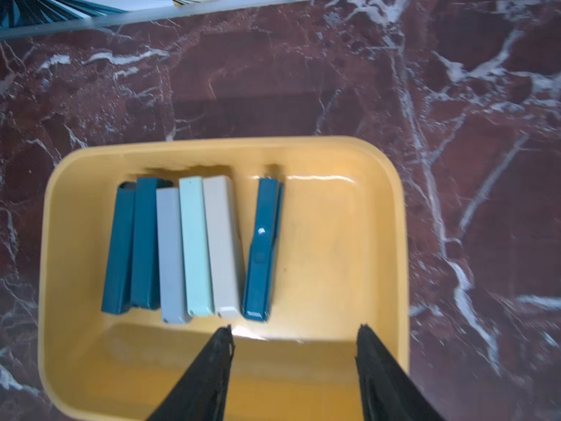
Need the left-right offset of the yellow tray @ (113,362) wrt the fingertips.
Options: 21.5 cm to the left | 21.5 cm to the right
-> 21.5 cm to the left
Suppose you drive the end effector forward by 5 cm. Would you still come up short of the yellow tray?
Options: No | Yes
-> Yes
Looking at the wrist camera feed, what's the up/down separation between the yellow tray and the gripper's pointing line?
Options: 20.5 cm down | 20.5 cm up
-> 20.5 cm down
